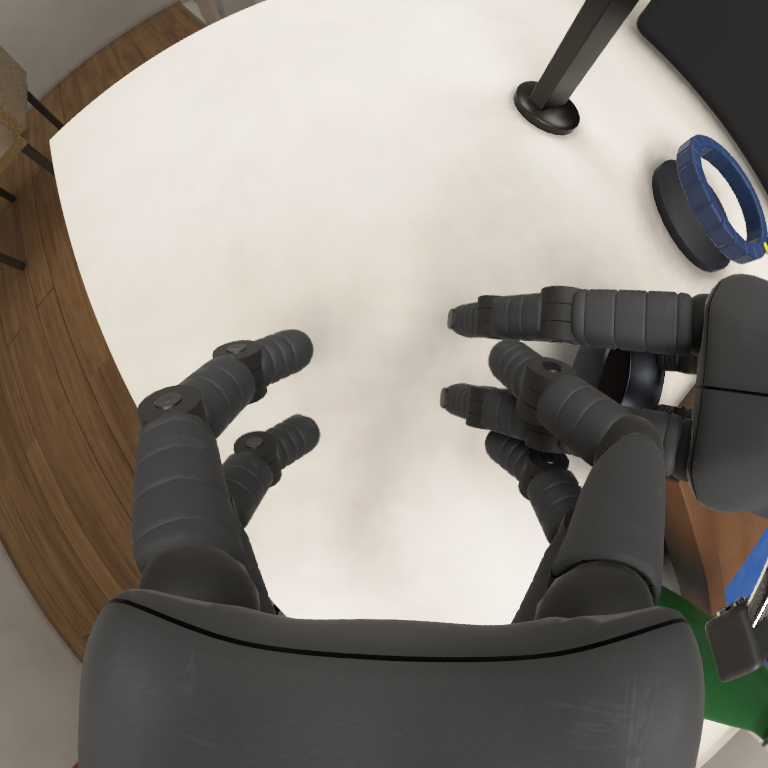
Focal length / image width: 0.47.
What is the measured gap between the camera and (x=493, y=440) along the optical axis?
135mm

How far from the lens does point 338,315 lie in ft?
0.68

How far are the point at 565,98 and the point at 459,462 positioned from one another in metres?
0.30

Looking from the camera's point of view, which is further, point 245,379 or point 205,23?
point 205,23

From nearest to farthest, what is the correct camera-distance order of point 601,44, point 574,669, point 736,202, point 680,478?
point 574,669, point 680,478, point 601,44, point 736,202

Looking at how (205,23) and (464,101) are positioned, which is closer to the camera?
(464,101)

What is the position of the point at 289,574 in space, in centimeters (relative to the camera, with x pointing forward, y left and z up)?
(20.2, 6.0, -12.1)

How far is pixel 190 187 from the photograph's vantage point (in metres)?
0.20

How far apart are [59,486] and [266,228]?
143.8cm

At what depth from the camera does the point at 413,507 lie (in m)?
0.21

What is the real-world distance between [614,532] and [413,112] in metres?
0.28

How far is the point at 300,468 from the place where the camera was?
0.20m

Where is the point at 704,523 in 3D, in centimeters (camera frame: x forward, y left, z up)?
(16.0, -21.3, -9.3)

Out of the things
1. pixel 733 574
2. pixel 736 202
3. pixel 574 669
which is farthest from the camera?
pixel 736 202

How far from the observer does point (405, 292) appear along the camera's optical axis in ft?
0.69

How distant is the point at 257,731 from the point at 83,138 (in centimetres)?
42.1

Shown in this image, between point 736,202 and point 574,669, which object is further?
point 736,202

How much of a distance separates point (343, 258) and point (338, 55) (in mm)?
203

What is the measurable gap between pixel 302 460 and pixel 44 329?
148.2cm

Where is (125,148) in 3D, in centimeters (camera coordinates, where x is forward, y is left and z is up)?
(20.3, 21.7, 19.8)

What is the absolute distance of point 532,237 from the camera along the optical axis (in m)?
0.22

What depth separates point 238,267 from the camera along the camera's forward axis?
0.21 metres

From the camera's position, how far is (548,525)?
0.327 ft
